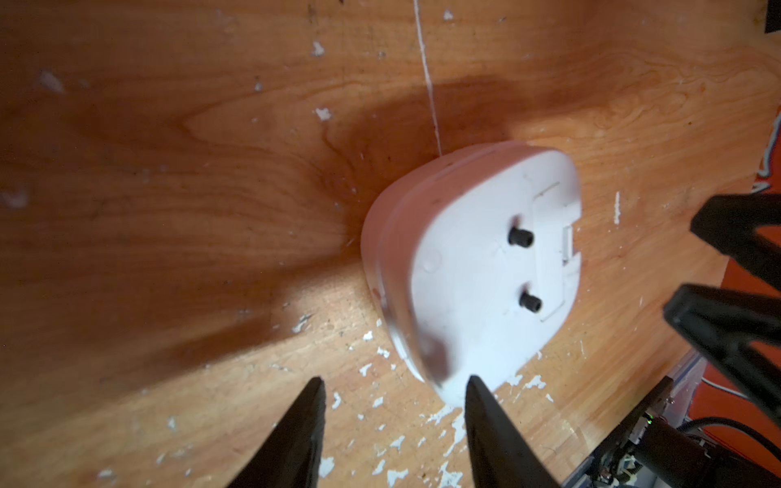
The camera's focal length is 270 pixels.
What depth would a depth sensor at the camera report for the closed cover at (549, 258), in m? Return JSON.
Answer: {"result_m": 0.114}
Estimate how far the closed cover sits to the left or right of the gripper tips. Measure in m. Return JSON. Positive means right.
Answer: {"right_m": 0.064}
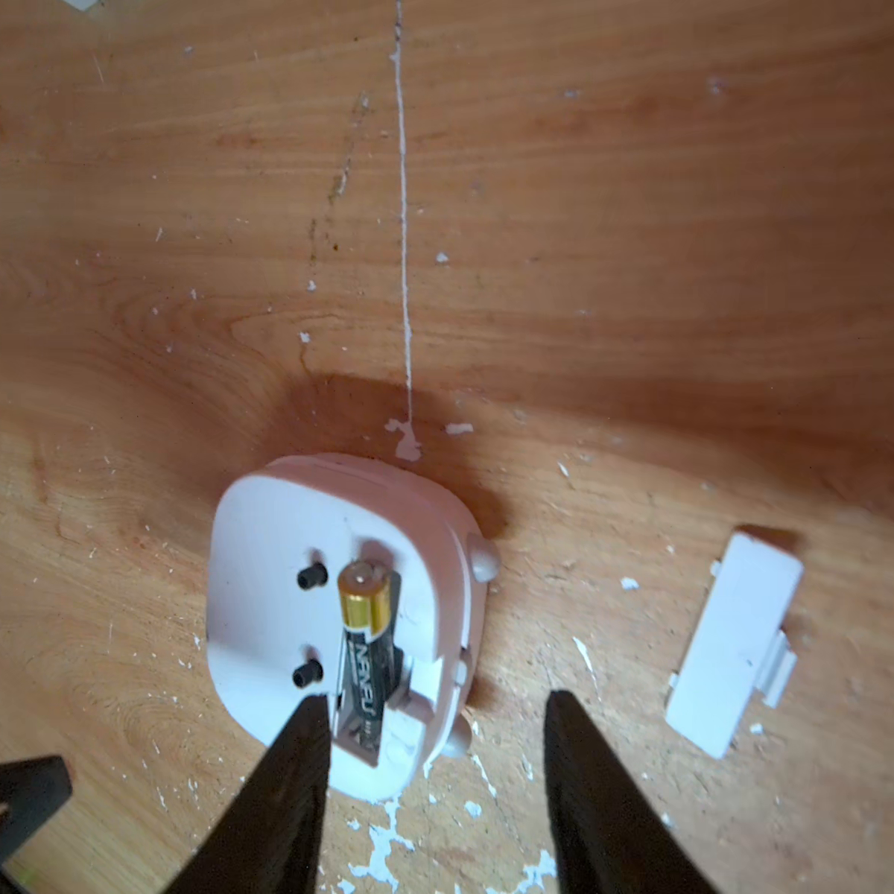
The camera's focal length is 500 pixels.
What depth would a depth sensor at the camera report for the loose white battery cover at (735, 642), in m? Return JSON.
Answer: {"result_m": 0.136}
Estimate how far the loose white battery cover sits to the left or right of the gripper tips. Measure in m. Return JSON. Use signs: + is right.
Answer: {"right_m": 0.079}
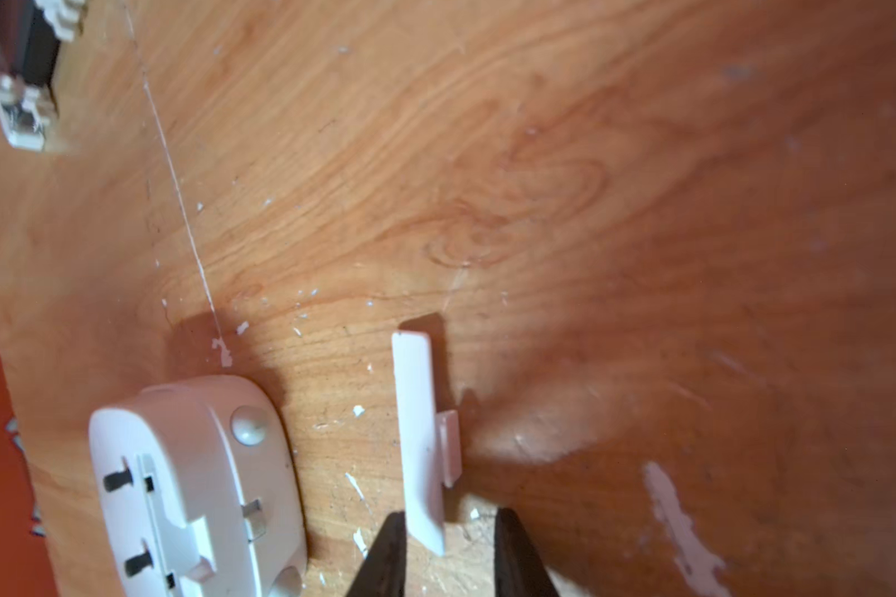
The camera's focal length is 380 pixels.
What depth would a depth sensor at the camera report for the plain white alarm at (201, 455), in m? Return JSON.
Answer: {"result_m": 0.126}
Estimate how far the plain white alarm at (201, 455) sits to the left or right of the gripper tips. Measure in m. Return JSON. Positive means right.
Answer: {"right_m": -0.086}
